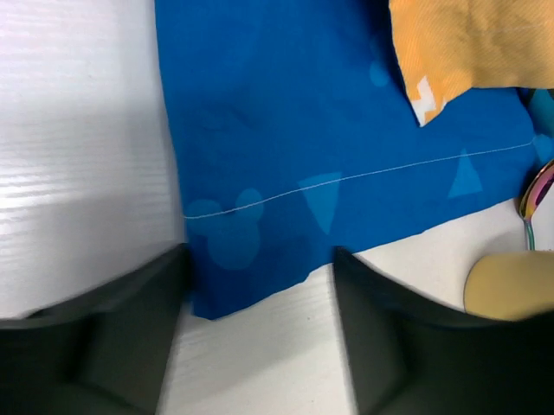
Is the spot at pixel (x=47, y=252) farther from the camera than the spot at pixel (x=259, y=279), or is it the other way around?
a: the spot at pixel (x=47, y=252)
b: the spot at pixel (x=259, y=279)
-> b
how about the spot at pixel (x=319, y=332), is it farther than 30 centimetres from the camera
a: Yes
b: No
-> b
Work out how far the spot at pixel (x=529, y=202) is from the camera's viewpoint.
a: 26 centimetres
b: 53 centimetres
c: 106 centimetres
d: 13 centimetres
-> a
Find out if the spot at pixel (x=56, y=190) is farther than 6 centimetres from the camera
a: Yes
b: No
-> a
